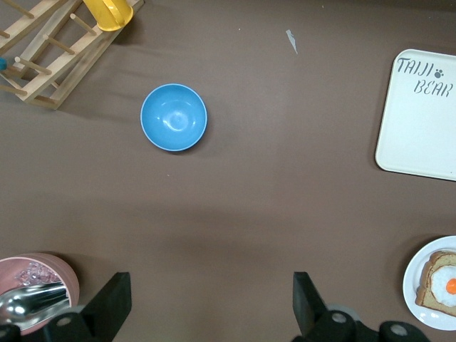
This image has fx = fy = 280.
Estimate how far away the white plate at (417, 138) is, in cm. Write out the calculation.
Physical span: about 26.4 cm
Edges: (414, 174), (432, 52)
Span in the image = sqrt((432 - 414)^2 + (174 - 52)^2) = 123 px
Distance = focal length * physical span / span in the image = 280 * 26.4 / 123 = 60.1 cm
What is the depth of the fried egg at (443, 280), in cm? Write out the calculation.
Physical span: about 8.4 cm
Edges: (443, 266), (443, 303)
Span in the image = 303 - 266 = 37 px
Distance = focal length * physical span / span in the image = 280 * 8.4 / 37 = 63.6 cm
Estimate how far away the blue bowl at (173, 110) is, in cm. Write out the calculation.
Physical span: about 13.4 cm
Edges: (173, 83), (173, 150)
Span in the image = 150 - 83 = 67 px
Distance = focal length * physical span / span in the image = 280 * 13.4 / 67 = 56.0 cm
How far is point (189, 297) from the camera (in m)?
0.65
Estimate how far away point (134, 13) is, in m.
0.57
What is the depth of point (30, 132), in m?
0.61
